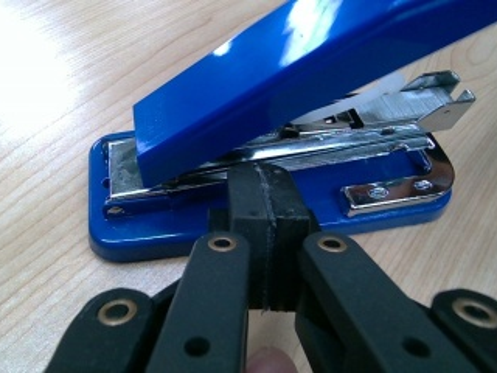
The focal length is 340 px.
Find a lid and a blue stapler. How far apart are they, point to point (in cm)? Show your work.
Lid: pixel (323, 45), depth ≈ 7.4 cm
Blue stapler: pixel (260, 104), depth ≈ 8.2 cm
Gap in the image plane ≈ 1.7 cm
Depth gap = 8.2 - 7.4 = 0.8 cm
Total distance = √(gap in the image plane² + depth gap²) = √(1.7² + 0.8²) = 1.9 cm
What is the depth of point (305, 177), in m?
0.121
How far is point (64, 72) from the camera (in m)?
0.163
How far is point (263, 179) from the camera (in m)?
0.080
